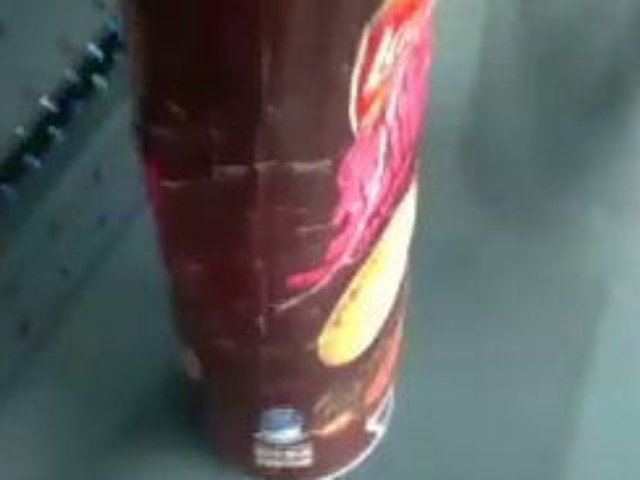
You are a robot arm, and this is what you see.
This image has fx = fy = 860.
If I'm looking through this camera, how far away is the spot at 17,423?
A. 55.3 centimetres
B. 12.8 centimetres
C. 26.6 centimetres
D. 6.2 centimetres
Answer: C
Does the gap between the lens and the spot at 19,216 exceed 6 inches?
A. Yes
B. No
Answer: A
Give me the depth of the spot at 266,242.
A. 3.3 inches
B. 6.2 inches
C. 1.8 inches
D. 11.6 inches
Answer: B
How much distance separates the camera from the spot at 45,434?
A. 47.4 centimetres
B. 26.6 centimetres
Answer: B
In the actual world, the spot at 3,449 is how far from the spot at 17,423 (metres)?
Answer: 0.009 metres
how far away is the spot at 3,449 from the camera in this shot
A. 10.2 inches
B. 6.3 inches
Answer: A
